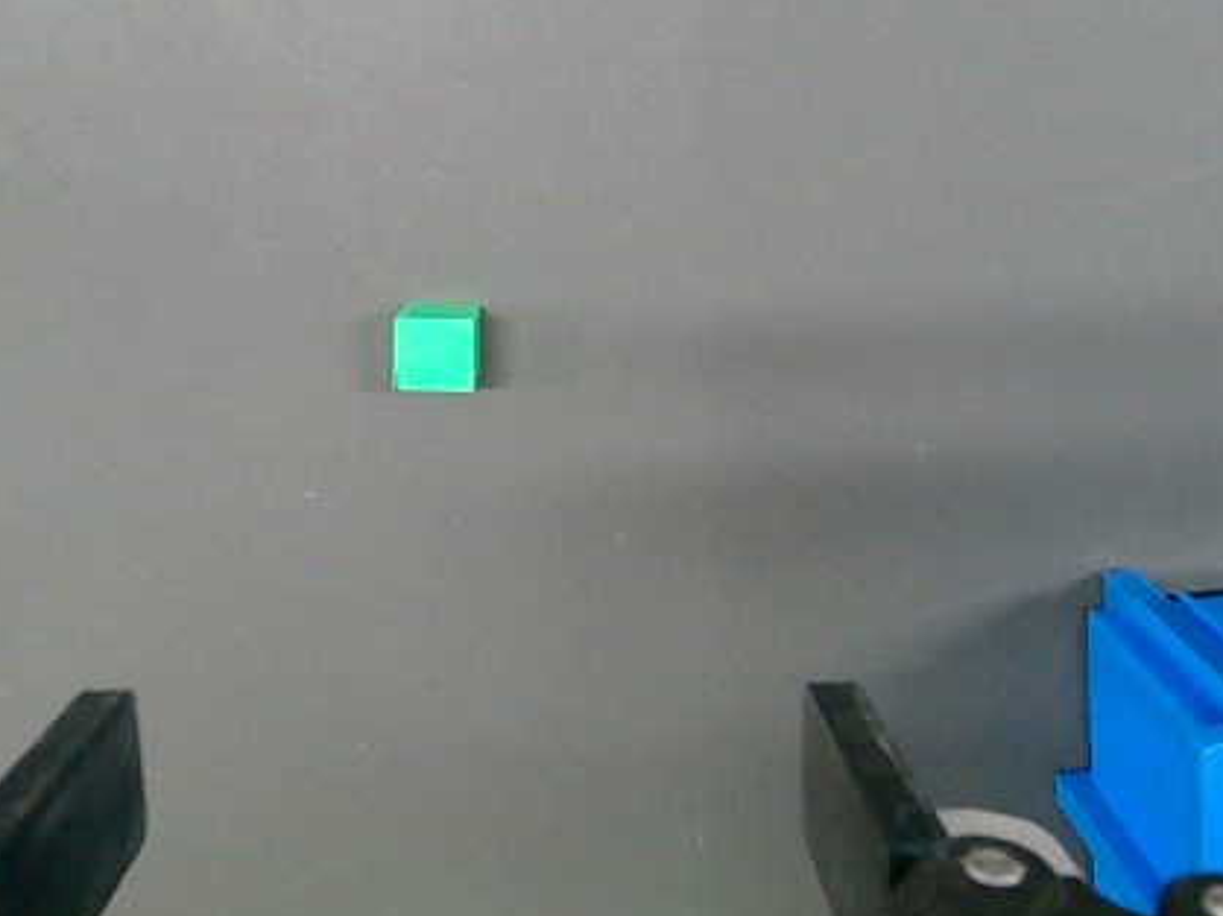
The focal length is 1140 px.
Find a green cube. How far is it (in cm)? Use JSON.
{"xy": [437, 335], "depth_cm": 54.3}
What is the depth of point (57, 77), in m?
0.54
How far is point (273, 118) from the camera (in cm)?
54.1
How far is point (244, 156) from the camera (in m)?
0.55
